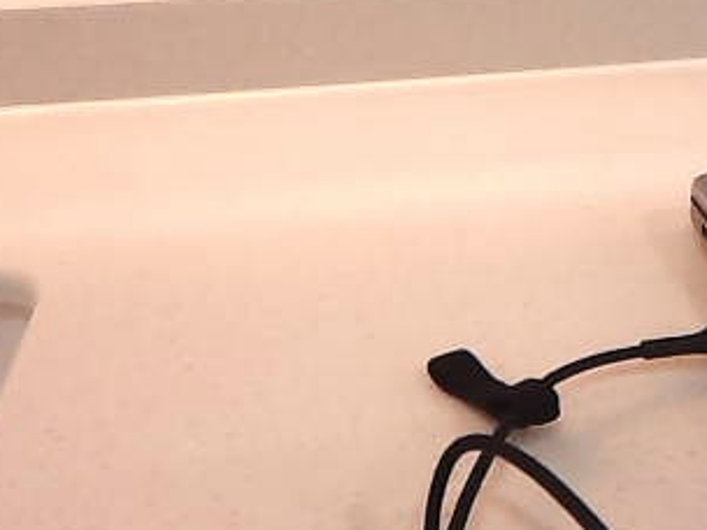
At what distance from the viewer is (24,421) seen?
12.45 inches

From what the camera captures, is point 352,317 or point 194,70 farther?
point 194,70

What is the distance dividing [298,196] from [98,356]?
4.48 inches

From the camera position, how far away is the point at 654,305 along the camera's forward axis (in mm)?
335

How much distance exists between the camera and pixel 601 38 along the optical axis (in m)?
0.51

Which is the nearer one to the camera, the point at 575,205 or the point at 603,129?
the point at 575,205

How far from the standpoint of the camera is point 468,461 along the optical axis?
0.925ft

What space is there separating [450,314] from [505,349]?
0.03 meters

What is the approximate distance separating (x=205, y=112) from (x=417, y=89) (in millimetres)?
101

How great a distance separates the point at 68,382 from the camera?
1.082 feet

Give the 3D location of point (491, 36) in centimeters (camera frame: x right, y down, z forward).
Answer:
(6.7, -11.3, 50.8)

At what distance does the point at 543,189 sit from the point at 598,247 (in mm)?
49

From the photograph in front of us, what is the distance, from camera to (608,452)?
0.915 ft

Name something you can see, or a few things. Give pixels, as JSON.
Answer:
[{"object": "cord strap", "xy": [494, 387]}]

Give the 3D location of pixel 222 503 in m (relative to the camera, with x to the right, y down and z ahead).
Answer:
(-0.032, 0.060, 0.279)

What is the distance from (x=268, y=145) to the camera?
466mm

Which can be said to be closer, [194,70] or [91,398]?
[91,398]

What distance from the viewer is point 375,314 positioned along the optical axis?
1.134 feet
